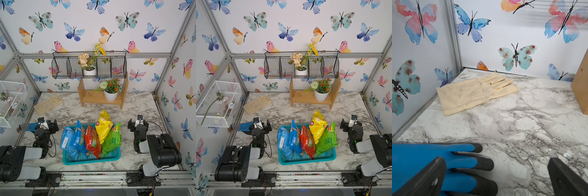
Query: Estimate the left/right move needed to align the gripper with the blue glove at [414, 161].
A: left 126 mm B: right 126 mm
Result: A
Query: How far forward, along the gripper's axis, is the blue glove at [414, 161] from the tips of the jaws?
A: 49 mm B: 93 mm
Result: A
